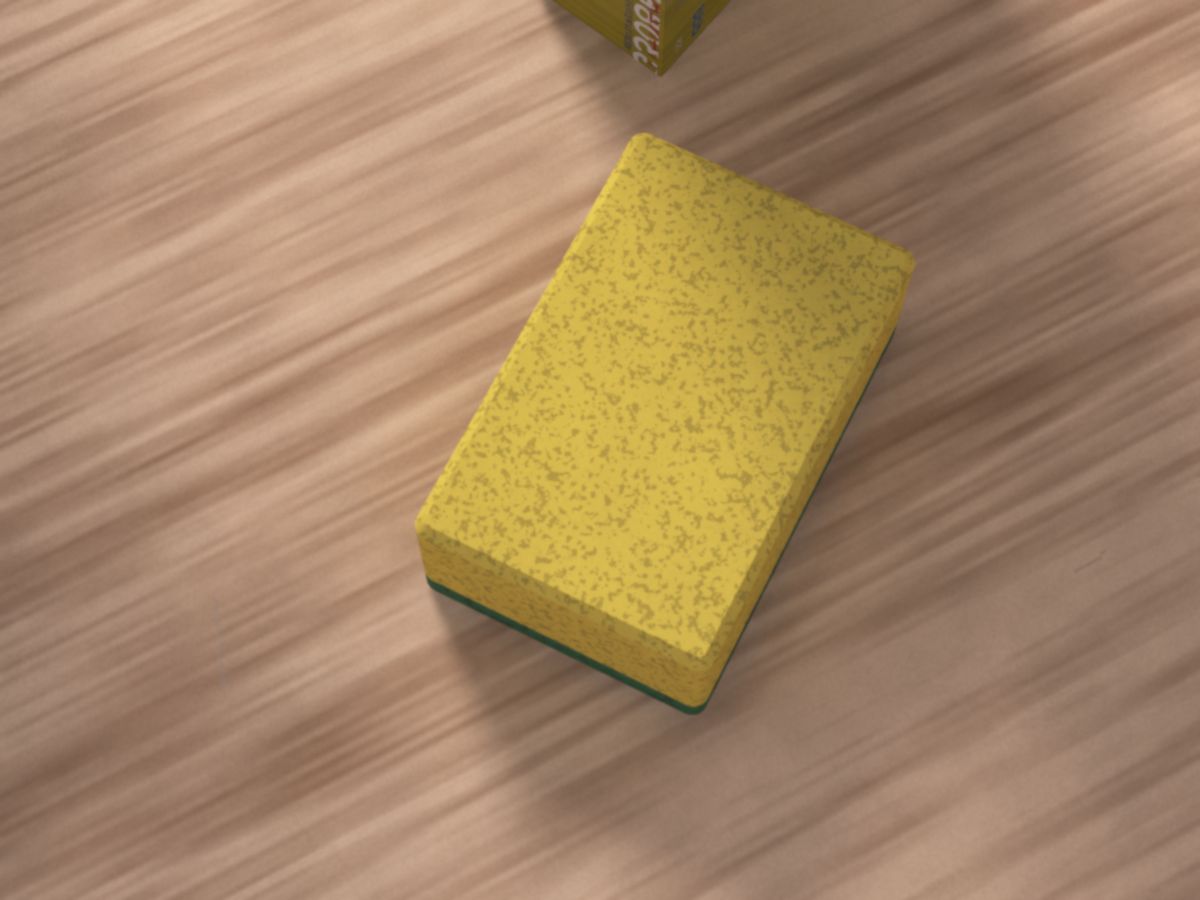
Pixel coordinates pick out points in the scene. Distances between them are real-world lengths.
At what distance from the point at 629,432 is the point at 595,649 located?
0.142 ft

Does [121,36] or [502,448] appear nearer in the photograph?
[502,448]

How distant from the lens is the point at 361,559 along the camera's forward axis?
48.5cm

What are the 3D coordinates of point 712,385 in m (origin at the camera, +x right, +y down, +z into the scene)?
(0.022, -0.013, 0.460)

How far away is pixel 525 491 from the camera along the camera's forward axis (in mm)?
452

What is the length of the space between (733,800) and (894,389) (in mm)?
95

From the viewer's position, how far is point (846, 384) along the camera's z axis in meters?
0.461

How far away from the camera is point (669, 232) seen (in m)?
0.472

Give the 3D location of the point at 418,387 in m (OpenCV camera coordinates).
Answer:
(-0.038, -0.013, 0.499)

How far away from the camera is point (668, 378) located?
1.511 feet

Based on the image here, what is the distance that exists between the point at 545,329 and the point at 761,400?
1.75 inches

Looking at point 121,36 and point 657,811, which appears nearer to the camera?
point 657,811

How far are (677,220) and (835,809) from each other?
4.75 inches

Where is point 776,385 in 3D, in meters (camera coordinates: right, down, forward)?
(0.034, -0.013, 0.460)

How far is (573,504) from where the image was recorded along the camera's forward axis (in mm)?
451

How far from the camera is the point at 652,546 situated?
0.448 m

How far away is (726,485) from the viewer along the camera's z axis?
0.453 m

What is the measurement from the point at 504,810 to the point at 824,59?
18.2 centimetres

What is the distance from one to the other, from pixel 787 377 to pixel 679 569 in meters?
0.045

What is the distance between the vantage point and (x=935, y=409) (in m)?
0.497
